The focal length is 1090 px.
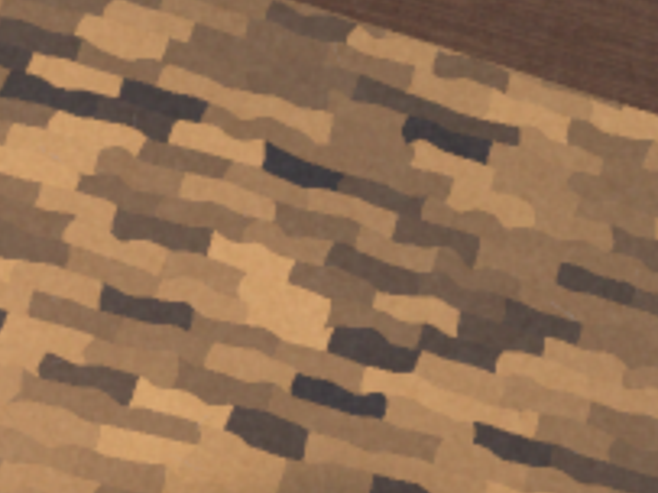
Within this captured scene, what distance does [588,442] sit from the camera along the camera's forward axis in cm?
44.9

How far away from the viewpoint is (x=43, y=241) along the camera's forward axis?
17.65 inches

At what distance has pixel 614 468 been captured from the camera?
1.466 feet

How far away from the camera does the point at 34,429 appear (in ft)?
1.391

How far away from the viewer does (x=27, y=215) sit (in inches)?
17.75
